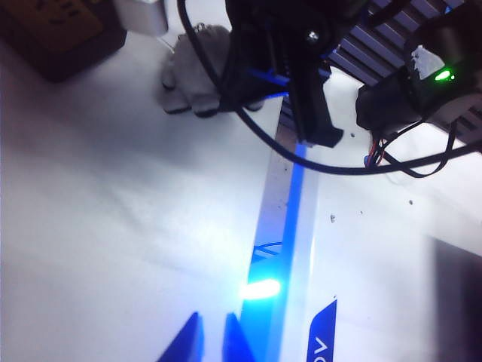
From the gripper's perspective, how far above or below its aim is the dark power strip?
Just 0.054 m up.

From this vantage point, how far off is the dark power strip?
Somewhere near 0.219 m.

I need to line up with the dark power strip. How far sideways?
About 0.110 m left, I think.

